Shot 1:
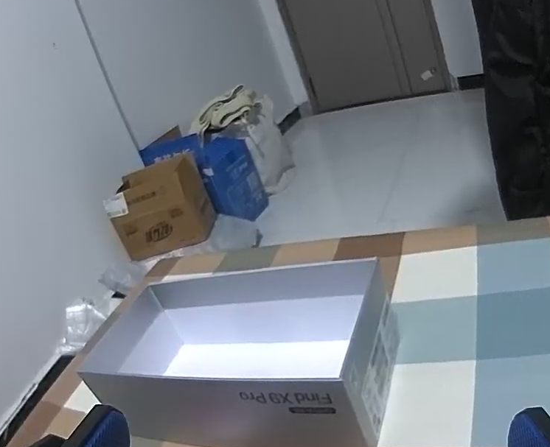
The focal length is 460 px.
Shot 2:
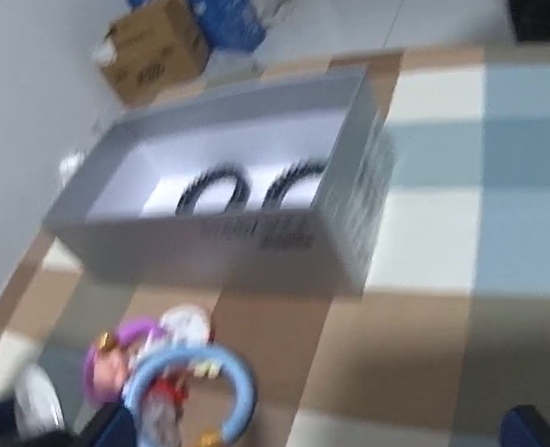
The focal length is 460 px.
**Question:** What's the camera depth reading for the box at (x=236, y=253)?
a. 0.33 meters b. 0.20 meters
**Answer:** b. 0.20 meters

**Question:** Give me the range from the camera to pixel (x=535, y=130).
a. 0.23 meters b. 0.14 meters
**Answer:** a. 0.23 meters

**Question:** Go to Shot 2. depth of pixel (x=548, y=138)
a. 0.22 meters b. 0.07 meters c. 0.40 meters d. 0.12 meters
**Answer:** a. 0.22 meters

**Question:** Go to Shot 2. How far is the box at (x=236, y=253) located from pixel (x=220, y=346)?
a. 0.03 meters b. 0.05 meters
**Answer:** b. 0.05 meters

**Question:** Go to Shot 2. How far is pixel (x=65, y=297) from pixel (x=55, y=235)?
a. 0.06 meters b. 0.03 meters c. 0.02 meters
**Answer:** a. 0.06 meters

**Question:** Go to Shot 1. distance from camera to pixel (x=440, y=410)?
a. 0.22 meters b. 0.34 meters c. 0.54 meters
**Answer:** a. 0.22 meters

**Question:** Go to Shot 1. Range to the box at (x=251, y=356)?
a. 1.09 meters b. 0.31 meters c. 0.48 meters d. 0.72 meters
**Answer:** b. 0.31 meters

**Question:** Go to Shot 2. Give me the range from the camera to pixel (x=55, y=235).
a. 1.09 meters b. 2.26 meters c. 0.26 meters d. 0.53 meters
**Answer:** c. 0.26 meters

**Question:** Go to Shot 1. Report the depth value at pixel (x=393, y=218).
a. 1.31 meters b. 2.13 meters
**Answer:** a. 1.31 meters

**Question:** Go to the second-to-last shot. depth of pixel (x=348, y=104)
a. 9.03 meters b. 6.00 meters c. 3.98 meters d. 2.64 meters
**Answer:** d. 2.64 meters

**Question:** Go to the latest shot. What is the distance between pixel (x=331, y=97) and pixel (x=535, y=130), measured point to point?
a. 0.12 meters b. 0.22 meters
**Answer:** a. 0.12 meters

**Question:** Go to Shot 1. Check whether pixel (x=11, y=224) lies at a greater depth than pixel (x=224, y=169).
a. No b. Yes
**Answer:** a. No

